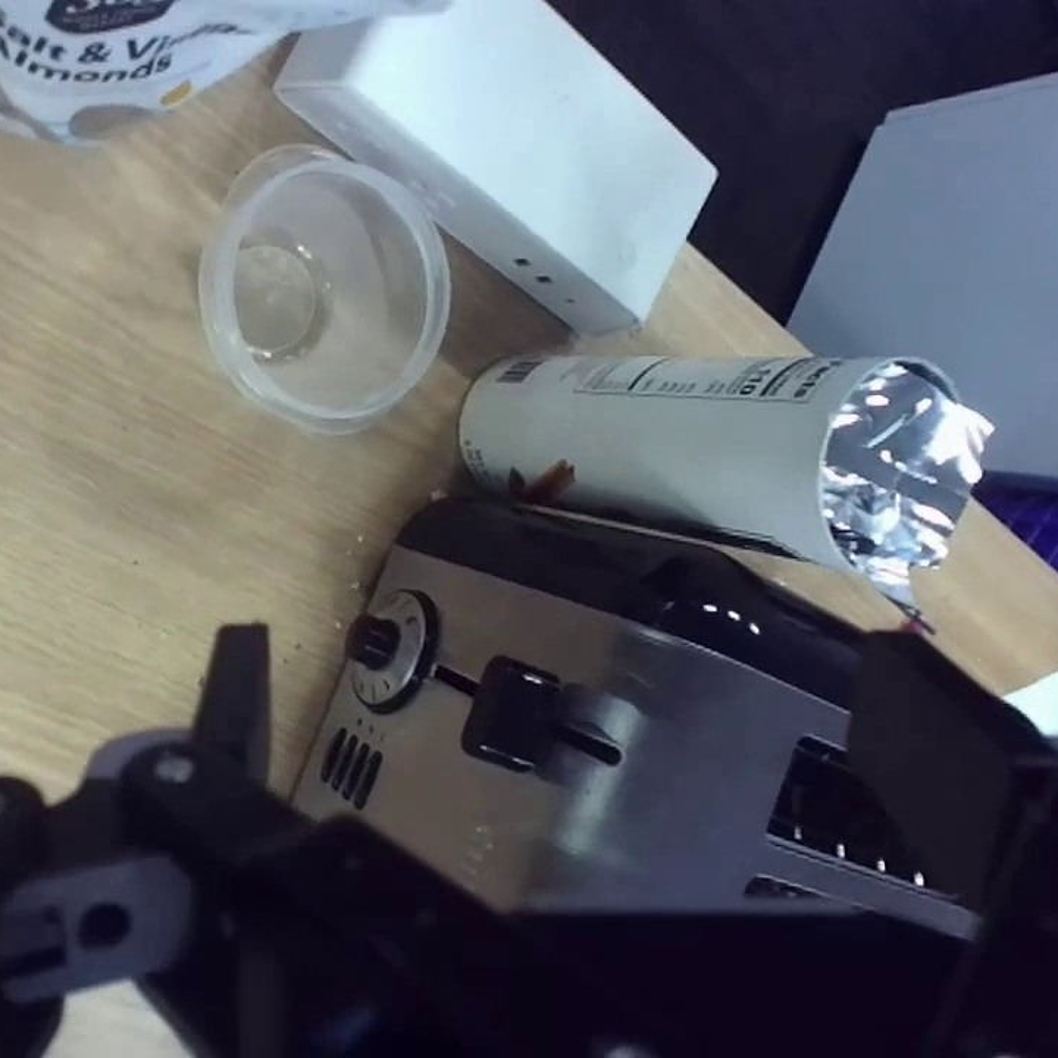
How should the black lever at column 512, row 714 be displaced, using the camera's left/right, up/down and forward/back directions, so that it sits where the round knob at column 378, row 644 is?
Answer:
Left: 4.2 centimetres; up: 1.4 centimetres; forward: 8.1 centimetres.
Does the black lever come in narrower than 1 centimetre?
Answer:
Nope.
